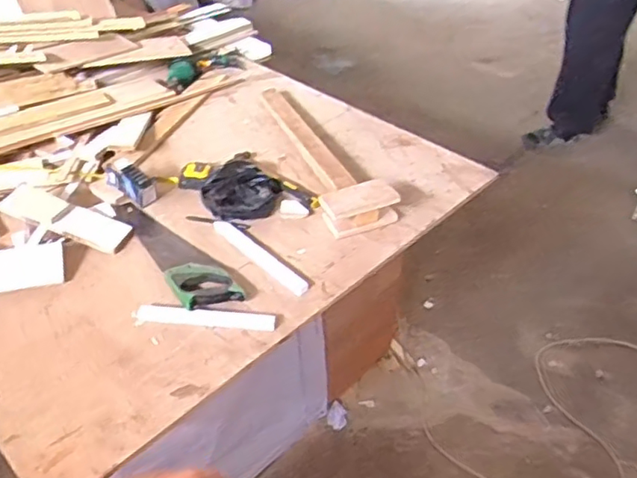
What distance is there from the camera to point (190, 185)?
142.9 centimetres

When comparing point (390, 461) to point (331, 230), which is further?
point (390, 461)

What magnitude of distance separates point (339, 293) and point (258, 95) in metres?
0.849

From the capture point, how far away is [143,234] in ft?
4.333

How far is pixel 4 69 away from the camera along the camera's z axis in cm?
170.0

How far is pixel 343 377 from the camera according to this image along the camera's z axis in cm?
193.4

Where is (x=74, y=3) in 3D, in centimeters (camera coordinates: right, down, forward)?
(-80.8, -77.9, 193.8)

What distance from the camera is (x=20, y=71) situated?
5.591 ft

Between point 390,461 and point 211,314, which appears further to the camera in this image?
point 390,461

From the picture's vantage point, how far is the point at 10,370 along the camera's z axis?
105.6 centimetres

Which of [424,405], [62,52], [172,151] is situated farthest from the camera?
[424,405]

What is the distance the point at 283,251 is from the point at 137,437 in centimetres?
52.1

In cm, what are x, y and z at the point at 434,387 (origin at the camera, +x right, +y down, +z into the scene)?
(38.9, 49.8, 198.3)

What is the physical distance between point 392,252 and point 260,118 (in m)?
0.652

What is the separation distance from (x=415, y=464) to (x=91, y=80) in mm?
1548

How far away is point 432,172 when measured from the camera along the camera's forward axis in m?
1.513

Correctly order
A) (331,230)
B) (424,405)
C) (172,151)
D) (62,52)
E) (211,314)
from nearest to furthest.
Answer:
(211,314)
(331,230)
(172,151)
(62,52)
(424,405)

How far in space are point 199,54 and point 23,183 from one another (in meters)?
0.827

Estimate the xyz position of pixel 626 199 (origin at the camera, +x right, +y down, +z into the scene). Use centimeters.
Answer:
(134.0, -17.4, 257.4)

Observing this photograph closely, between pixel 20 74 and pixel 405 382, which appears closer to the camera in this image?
pixel 20 74

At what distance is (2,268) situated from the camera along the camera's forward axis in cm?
122.8

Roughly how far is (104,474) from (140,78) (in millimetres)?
1277

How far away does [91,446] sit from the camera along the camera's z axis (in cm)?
93.8
